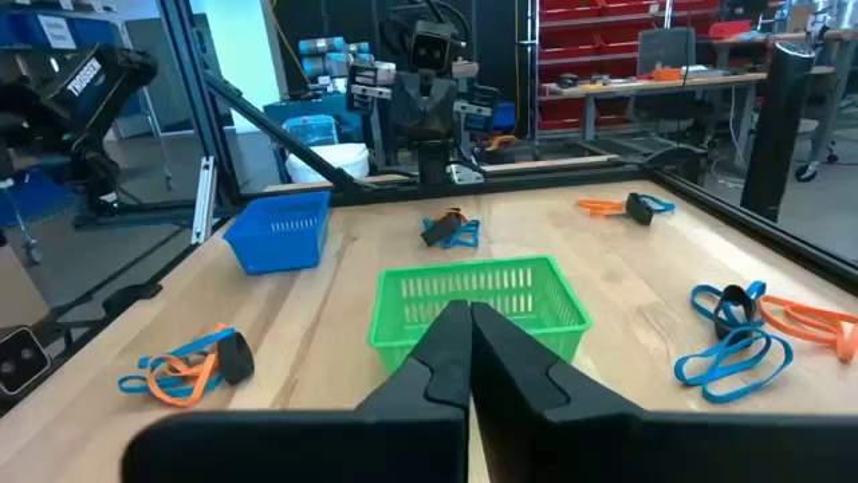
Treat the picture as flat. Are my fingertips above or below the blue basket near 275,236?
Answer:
below
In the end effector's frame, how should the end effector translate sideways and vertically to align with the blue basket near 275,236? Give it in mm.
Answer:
left 194 mm; down 114 mm
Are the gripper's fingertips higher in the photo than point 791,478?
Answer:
yes
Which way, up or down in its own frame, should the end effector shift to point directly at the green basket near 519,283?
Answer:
down
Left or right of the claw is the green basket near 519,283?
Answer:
right
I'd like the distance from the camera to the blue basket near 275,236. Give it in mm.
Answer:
about 504 mm
